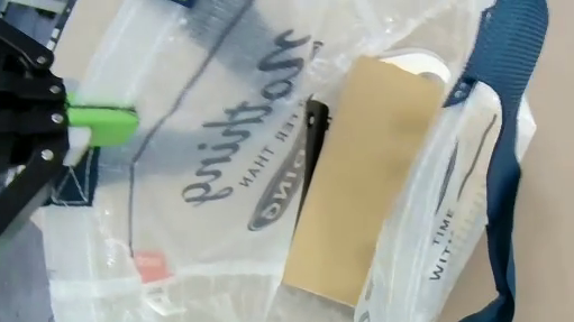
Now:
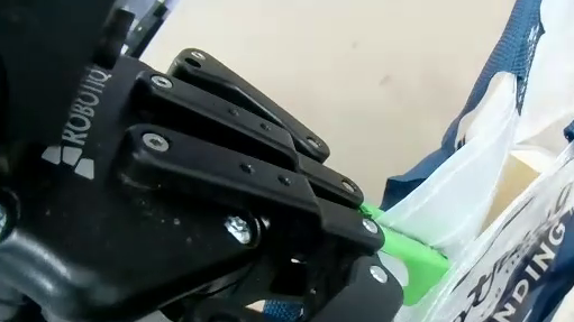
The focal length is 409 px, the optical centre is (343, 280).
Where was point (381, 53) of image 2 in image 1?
out of view
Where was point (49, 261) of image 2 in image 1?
out of view
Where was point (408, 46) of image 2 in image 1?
out of view
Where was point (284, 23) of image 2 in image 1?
out of view
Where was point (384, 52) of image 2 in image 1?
out of view
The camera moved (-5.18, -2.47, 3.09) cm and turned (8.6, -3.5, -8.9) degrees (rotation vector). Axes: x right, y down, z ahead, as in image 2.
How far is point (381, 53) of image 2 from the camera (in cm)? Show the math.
Match in image 1: out of view, so can't triangulate
Depth ~ 40.3 cm
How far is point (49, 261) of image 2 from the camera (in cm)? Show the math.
Match in image 1: out of view, so can't triangulate
Depth ~ 5.1 cm
